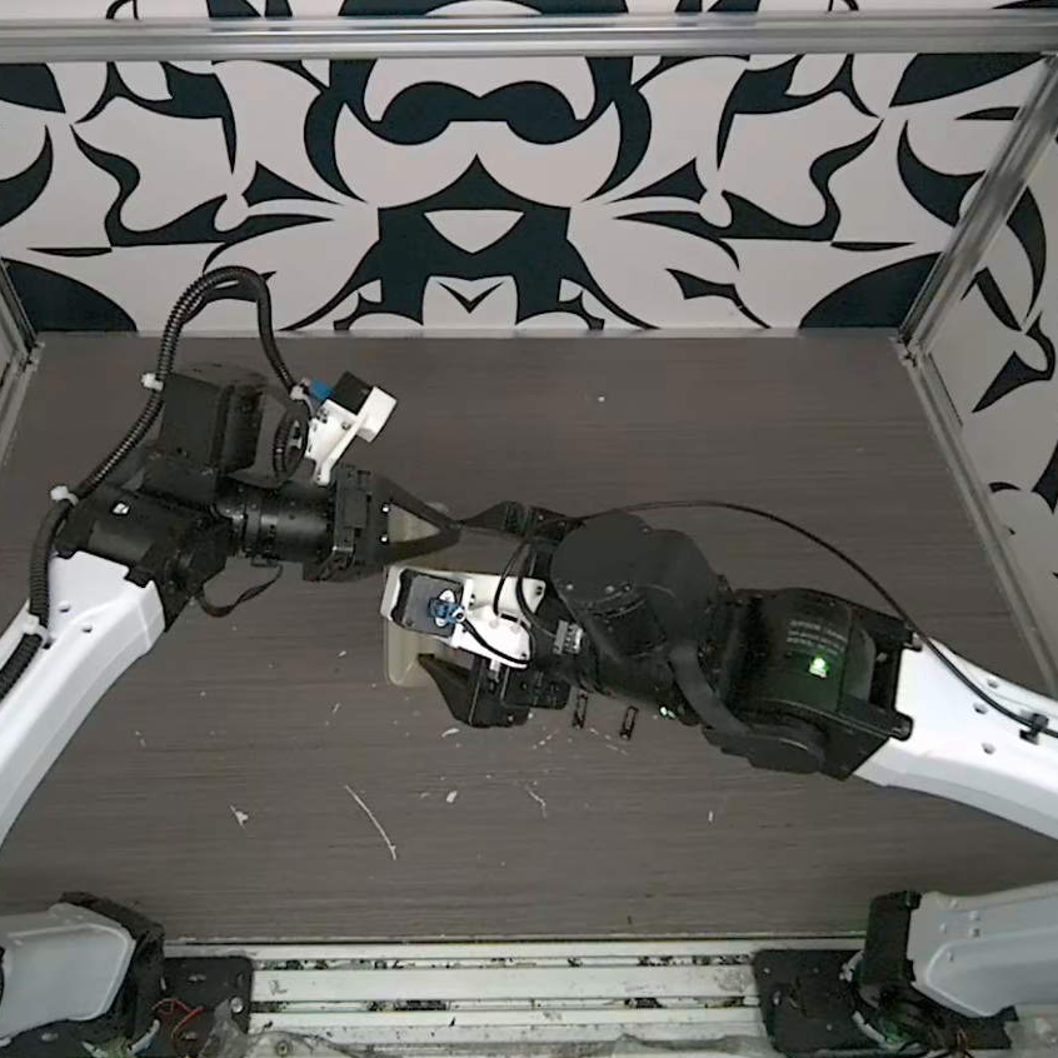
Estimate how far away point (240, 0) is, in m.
0.94
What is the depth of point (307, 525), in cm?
63.7
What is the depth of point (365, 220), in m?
1.14
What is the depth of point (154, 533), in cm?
54.8
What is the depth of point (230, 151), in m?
1.07
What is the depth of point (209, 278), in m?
0.59
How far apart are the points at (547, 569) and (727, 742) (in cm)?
12.4
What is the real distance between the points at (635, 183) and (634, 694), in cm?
75.6
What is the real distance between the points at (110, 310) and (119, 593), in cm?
81.1
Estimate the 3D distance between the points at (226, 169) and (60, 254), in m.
0.26
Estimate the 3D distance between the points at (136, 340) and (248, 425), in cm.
71.3
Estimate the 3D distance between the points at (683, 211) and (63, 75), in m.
0.71
